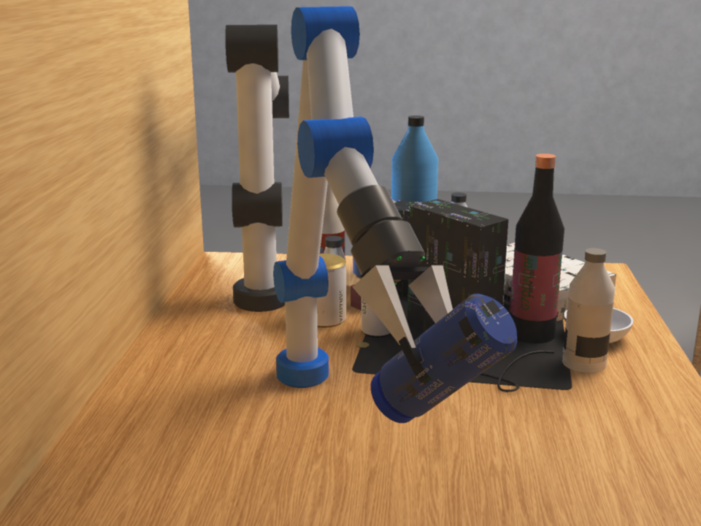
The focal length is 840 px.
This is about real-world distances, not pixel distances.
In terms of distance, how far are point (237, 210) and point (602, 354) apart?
63.8 centimetres

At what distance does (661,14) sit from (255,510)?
14.124ft

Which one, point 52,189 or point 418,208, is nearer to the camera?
point 52,189

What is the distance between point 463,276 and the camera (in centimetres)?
131.1

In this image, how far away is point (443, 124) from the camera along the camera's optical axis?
483.7 cm

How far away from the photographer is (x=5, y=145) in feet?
3.073

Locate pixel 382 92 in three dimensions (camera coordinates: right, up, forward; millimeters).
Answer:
(181, 974, 4810)

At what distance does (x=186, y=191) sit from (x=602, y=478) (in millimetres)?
992

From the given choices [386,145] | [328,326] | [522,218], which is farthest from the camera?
[386,145]

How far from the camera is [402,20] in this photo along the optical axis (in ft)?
15.310

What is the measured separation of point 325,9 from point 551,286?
606 mm

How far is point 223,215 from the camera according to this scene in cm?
448.2

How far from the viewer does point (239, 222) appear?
145.1 cm

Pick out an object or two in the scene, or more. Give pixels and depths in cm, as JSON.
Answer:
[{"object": "bottle", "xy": [537, 259], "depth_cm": 131.8}]

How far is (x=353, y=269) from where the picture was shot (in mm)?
1660

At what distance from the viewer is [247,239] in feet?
4.829

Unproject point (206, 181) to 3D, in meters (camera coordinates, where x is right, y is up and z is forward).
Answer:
(-0.872, 0.492, 5.092)

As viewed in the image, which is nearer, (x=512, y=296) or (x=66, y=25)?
(x=66, y=25)
